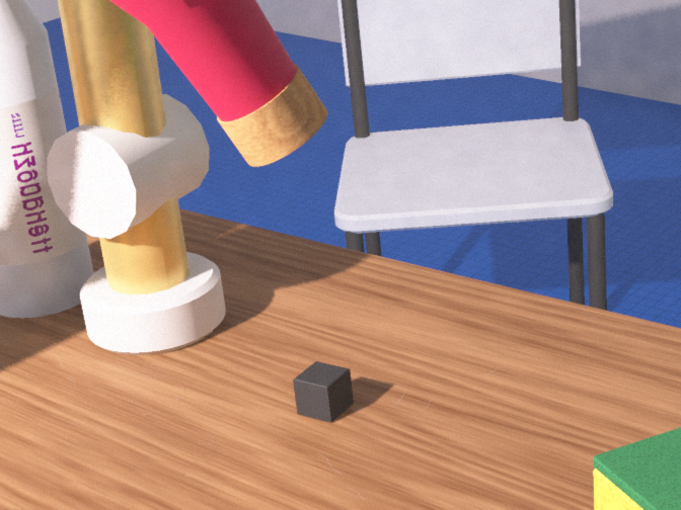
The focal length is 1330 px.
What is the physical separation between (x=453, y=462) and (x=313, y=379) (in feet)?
0.314

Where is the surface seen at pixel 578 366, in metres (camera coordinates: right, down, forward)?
(0.137, 0.064, 0.768)

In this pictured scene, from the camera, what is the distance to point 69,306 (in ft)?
2.993

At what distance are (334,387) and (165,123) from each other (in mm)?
204

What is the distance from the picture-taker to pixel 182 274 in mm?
848

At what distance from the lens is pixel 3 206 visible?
2.863ft

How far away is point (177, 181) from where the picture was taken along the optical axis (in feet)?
2.693

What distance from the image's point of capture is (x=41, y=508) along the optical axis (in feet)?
2.252

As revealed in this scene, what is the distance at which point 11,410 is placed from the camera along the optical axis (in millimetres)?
787

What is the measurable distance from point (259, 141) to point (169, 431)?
377 mm

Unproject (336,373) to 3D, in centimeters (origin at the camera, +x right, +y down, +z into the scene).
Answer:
(-0.2, 6.6, 74.0)

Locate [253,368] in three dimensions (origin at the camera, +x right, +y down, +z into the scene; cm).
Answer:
(-5.3, 6.9, 80.5)

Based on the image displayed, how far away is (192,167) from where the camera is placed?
83.0cm

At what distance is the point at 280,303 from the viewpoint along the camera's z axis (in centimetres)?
88.7

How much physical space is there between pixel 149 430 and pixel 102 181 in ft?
0.508

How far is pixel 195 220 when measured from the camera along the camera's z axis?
104.3 centimetres

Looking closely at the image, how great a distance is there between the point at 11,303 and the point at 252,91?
554 mm
